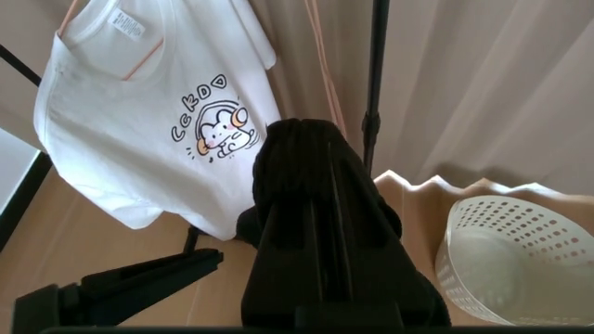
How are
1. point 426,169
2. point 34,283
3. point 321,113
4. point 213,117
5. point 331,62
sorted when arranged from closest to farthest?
point 213,117
point 331,62
point 321,113
point 426,169
point 34,283

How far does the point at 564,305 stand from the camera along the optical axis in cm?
90.8

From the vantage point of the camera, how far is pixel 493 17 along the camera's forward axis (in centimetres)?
61.1

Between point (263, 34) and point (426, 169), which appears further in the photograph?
point (426, 169)

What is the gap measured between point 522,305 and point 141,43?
53.03 inches

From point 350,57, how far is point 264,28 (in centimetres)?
23.2

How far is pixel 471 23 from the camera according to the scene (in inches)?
25.25

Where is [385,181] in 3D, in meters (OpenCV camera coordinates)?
(0.417, 0.062, 1.420)

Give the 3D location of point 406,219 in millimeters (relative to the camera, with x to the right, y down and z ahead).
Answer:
(478, 222, 1312)

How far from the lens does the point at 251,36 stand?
675 mm

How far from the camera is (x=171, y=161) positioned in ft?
2.189

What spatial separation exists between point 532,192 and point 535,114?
0.618 metres

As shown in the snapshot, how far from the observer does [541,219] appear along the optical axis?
98.3 centimetres

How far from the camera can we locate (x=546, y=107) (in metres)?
0.811

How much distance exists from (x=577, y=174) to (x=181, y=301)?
1622 millimetres

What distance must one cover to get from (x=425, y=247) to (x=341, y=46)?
2.956 ft

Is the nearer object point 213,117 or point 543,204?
point 213,117

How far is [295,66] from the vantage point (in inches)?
31.36

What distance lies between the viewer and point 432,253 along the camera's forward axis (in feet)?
4.048

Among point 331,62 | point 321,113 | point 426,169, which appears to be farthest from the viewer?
point 426,169

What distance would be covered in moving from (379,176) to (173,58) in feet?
3.505

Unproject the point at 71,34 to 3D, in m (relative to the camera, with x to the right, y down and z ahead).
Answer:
(-0.307, -0.181, 0.408)

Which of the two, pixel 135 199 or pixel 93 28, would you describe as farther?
pixel 135 199
